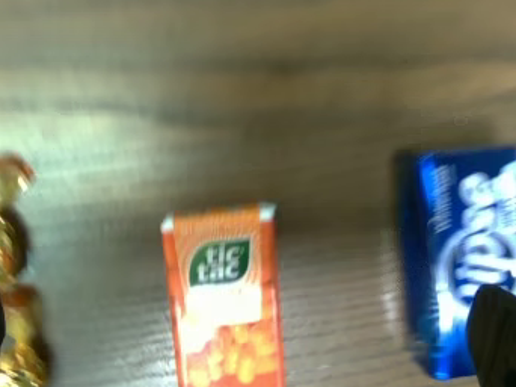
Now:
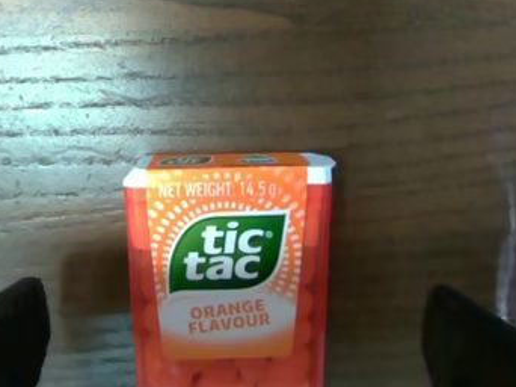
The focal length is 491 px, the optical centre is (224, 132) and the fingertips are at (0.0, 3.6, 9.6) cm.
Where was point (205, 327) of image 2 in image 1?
[211, 308]
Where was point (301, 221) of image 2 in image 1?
[259, 241]
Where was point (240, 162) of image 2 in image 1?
[223, 211]
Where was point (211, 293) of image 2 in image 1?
[213, 287]
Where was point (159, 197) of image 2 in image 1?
[180, 234]
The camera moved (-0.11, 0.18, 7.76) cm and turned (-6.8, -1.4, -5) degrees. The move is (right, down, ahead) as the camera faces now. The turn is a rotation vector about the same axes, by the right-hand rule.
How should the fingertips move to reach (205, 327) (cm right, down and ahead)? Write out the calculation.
In image 1: (211, 308)
Lens distortion: small
Without the rotation = (211, 308) rotated by (6.8, 1.4, 5) degrees = (211, 243)
Shift in y = 243 - 327 = -84 px
Pixels from centre = 243 - 132 = 111 px
Depth = (focal length × move down - pixels from centre × move ahead) / shift = (491 × 0.18 - 111 × 7.76) / (-84) = (88.38 - 861.36) / (-84) = -772.98 / (-84) = 9.2 cm
Right of the camera = (x - centre x) × depth / focal length = (205 - 224) × 9.2 / 491 = -0.4 cm
Down from the camera = (y - centre y) × depth / focal length = (327 - 132) × 9.2 / 491 = 3.7 cm
Offset = (right, down, depth) - fingertips = (-0.4, 3.7, 9.2) - (0.0, 3.6, 9.6) = (-0.4, 0.1, -0.4) cm
Between the fingers? yes
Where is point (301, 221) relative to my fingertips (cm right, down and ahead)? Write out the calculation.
In image 1: (259, 241)
Lens distortion: small
Without the rotation = (259, 241) rotated by (6.8, 1.4, 5) degrees = (263, 184)
Shift in x = 263 - 301 = -38 px
Pixels from centre = 263 - 224 = 39 px
Depth = (focal length × move right - pixels from centre × move ahead) / shift = (491 × (-0.11) - 39 × 7.76) / (-38) = (-54.01 - 302.64) / (-38) = -356.65 / (-38) = 9.4 cm
Right of the camera = (x - centre x) × depth / focal length = (301 - 224) × 9.4 / 491 = 1.5 cm
Down from the camera = (y - centre y) × depth / focal length = (221 - 132) × 9.4 / 491 = 1.7 cm
Offset = (right, down, depth) - fingertips = (1.5, 1.7, 9.4) - (0.0, 3.6, 9.6) = (1.5, -1.9, -0.2) cm
Between the fingers? maybe
